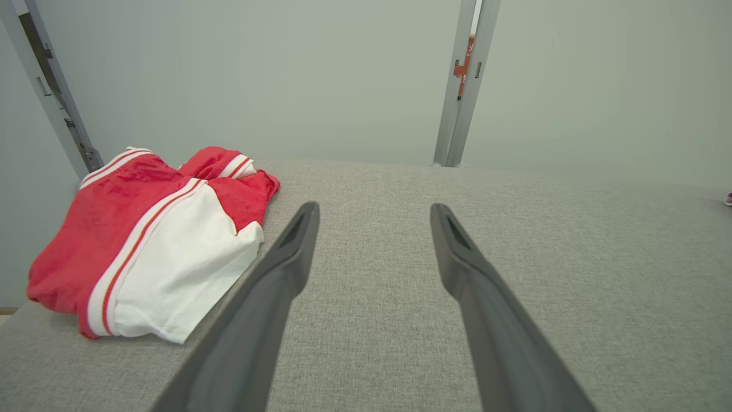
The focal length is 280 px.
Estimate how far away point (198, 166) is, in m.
0.305
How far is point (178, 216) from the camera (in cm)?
23.4
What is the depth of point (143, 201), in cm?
24.2
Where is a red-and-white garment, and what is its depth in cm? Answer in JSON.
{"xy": [143, 252], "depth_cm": 20.8}
